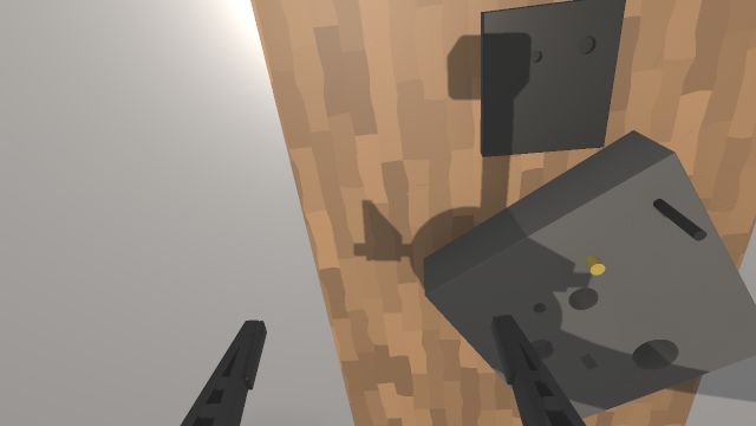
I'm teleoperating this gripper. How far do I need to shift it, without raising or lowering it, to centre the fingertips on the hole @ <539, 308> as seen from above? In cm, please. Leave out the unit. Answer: 11
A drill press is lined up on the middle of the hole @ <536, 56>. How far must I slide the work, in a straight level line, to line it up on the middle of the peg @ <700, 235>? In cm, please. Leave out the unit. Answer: 9
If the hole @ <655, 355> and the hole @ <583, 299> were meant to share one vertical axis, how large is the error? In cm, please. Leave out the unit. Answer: 6
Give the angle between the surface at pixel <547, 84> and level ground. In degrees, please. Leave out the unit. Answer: 0
